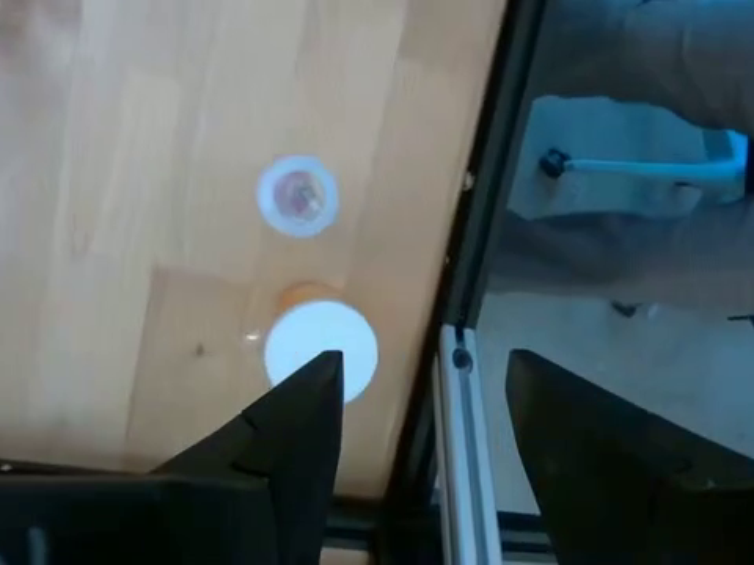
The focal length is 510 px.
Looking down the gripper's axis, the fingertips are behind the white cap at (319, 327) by 0.085 m.
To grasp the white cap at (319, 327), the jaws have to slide left.
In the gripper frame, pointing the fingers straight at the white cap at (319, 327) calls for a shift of 0.032 m to the left and 0.027 m down.
